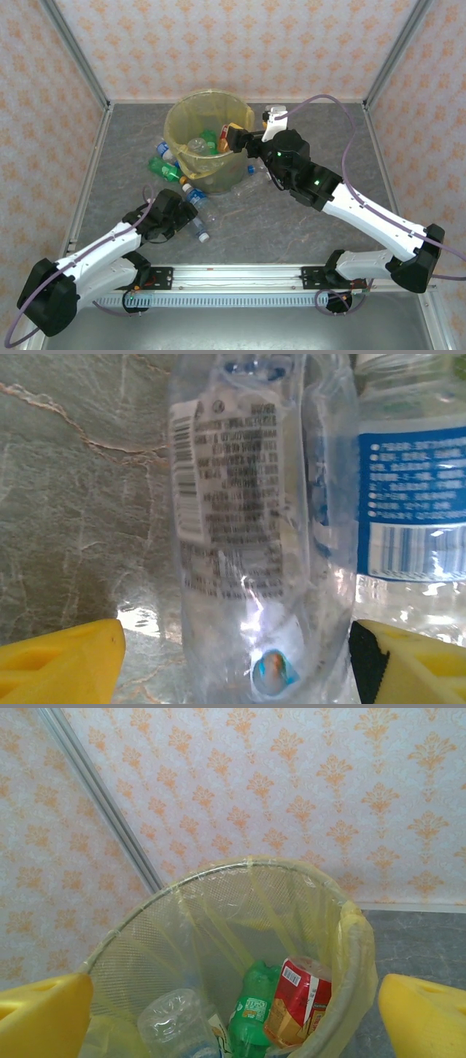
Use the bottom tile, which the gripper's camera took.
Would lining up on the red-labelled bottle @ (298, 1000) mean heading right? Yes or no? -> yes
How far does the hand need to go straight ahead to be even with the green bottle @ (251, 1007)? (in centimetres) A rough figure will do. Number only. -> 19
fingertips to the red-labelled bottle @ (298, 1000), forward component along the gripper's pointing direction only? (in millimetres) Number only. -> 144
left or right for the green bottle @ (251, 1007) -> right
